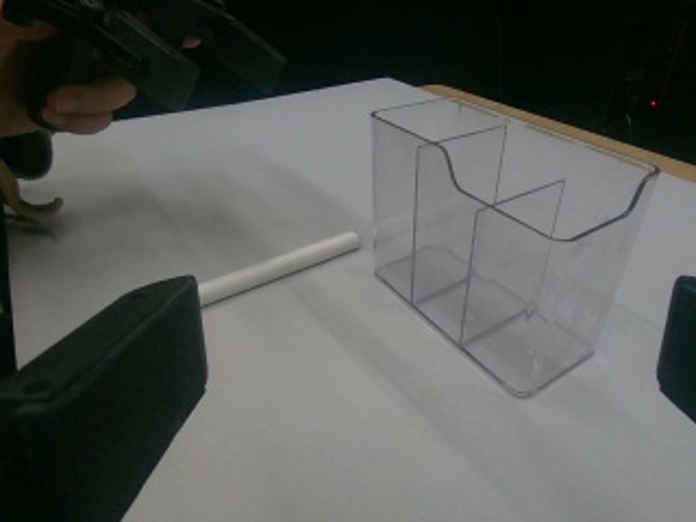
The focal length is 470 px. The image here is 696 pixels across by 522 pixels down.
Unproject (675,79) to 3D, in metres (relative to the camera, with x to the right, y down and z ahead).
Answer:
(1.319, -0.732, 1.806)

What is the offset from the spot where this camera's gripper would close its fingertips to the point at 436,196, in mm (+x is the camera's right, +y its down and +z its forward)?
(24, -38, 101)

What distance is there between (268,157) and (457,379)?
0.32 m

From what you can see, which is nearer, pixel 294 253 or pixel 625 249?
pixel 625 249

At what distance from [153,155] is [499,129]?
0.35 meters

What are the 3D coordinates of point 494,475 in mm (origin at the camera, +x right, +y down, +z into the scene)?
(58, 84, 181)

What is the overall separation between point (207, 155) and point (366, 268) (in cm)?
24.6

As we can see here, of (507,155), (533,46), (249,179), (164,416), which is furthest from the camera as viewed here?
(533,46)

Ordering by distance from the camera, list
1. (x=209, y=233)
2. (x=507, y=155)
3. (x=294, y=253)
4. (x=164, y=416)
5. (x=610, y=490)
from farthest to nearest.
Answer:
(x=209, y=233)
(x=294, y=253)
(x=507, y=155)
(x=610, y=490)
(x=164, y=416)

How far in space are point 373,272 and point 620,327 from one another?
14.5 cm

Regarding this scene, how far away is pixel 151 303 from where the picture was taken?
7.8 centimetres

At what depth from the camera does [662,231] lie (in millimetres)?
329

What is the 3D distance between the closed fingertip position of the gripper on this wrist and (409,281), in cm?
14.9

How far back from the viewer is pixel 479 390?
217mm

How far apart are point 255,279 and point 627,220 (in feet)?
0.65

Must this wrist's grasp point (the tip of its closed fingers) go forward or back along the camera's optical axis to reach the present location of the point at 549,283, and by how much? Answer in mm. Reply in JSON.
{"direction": "forward", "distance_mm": 61}

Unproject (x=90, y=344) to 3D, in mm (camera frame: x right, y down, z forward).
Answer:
(-35, 11, 67)

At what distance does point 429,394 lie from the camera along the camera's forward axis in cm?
21.6

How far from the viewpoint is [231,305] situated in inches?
10.78

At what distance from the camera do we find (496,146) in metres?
0.24

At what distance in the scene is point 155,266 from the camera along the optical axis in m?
0.31

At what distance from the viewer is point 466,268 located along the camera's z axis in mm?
211

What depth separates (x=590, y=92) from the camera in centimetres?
201.3

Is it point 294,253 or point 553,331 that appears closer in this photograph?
point 553,331

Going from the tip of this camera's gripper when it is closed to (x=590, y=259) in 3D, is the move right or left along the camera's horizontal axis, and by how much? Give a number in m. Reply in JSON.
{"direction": "right", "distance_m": 0.076}

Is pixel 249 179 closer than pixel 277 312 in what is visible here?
No

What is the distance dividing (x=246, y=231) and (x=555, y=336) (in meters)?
0.23
